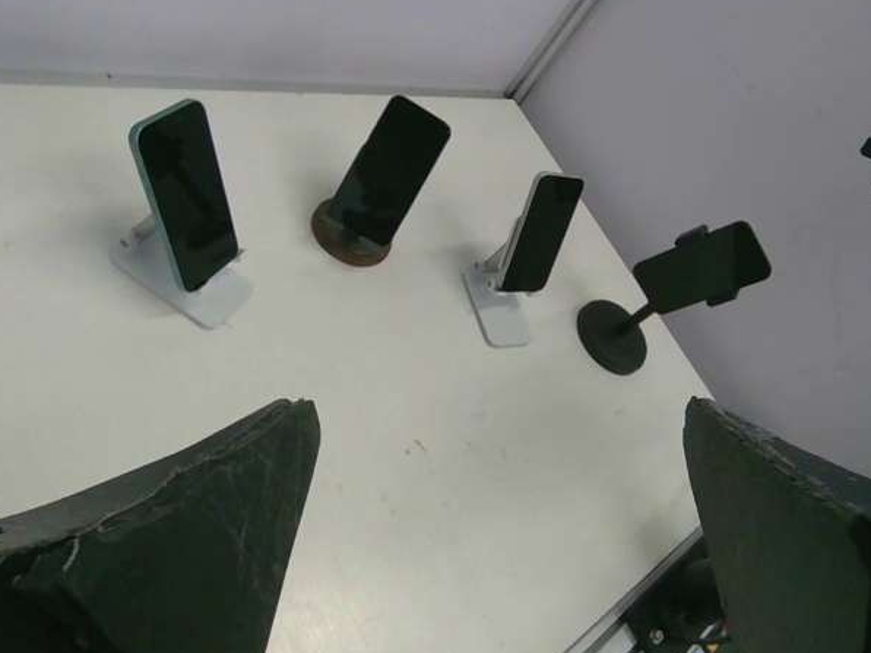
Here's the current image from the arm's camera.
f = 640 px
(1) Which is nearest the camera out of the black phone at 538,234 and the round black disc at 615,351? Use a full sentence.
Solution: Of the black phone at 538,234 and the round black disc at 615,351, the shallower in depth is the black phone.
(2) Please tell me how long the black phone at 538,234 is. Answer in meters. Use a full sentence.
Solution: The overall length of the black phone at 538,234 works out to 0.139 m.
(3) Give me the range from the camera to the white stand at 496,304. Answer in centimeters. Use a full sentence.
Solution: The camera is separated from the white stand at 496,304 by 77.0 cm.
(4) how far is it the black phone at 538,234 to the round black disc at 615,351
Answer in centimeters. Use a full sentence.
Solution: The actual distance between the black phone at 538,234 and the round black disc at 615,351 is close to 22.0 cm.
